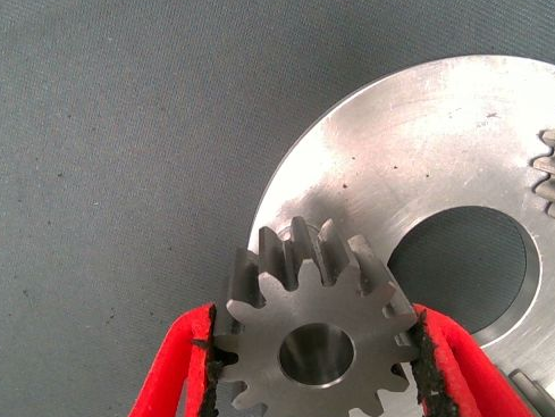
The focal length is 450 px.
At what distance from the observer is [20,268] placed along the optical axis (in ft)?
0.477

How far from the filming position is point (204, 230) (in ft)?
0.473

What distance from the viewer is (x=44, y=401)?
0.159m

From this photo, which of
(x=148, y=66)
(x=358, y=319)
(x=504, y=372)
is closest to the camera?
(x=358, y=319)

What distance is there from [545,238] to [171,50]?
0.427 feet

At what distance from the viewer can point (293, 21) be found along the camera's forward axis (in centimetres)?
12.9

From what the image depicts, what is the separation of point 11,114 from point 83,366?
89 millimetres

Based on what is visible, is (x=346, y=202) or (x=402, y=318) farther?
(x=346, y=202)

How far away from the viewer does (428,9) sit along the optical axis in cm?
13.0

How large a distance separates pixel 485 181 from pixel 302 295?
8.3 centimetres

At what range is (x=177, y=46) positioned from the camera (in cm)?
13.0

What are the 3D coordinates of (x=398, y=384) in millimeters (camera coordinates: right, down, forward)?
(25, 36, 90)

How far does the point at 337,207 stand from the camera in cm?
13.7

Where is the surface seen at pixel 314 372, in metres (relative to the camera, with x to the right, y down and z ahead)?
(0.008, 0.034, 0.091)

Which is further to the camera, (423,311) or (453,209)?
(453,209)

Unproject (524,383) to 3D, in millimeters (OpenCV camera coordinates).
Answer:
(85, 60, 151)

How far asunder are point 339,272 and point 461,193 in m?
0.072

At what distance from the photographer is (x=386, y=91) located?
129 mm

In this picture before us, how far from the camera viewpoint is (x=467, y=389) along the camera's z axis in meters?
0.072

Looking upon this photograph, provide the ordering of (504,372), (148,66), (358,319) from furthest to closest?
(504,372)
(148,66)
(358,319)

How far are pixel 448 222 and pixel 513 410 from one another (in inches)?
3.35

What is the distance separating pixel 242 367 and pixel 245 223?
64 millimetres
